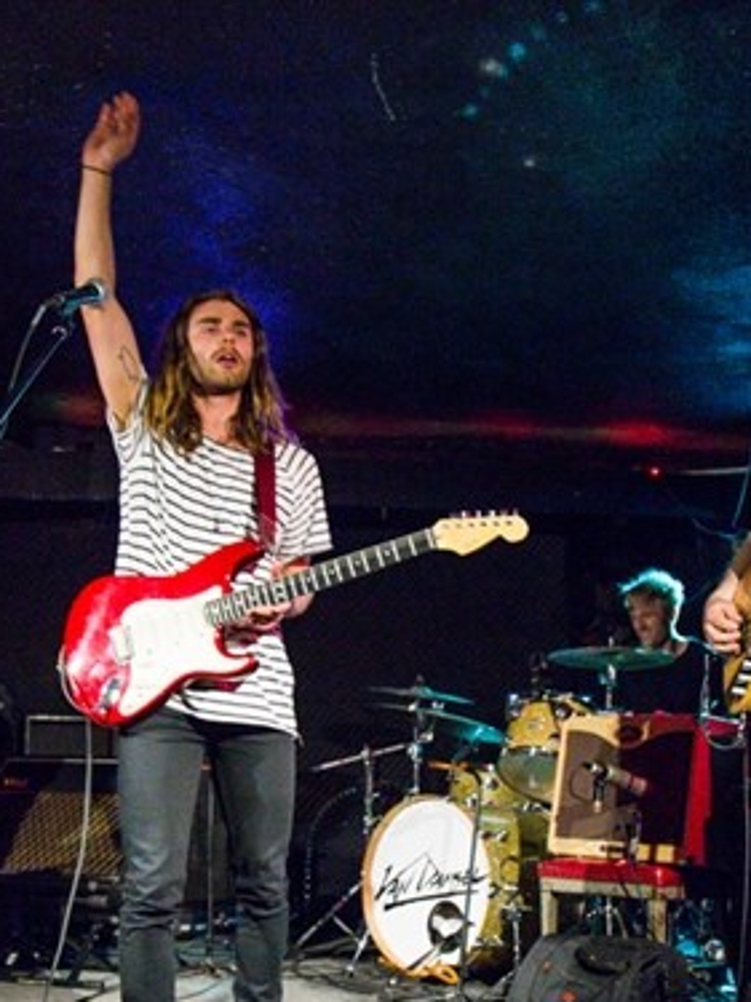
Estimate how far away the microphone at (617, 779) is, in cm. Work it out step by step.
Edges: (582, 764), (650, 792)
Actual size parallel to the image plane ~ 31.6 cm
Apparent size = sqrt((650 - 582)**2 + (792 - 764)**2) = 74 px
Focal length ~ 1340 px
Distance = focal length * actual size / apparent size = 1340 * 31.6 / 74 = 572.2 cm
